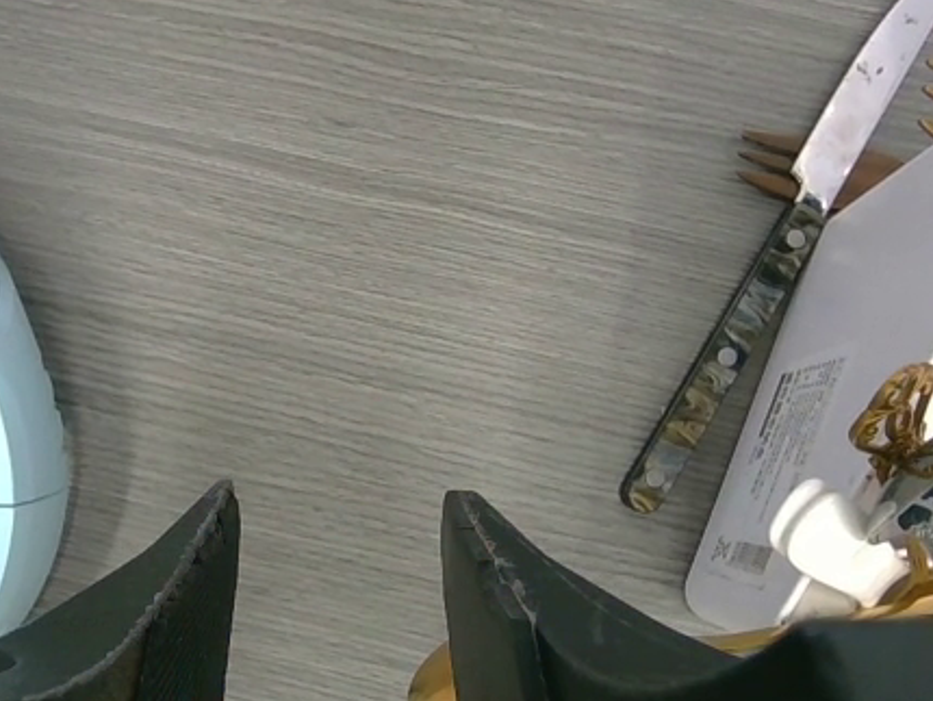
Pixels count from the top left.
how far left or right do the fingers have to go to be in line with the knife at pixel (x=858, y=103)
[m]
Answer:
0.171 metres right.
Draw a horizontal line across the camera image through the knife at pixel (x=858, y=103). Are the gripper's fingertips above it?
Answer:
No.
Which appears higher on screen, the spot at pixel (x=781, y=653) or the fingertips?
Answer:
The fingertips.
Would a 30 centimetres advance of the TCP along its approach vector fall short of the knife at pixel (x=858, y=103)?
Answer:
No.
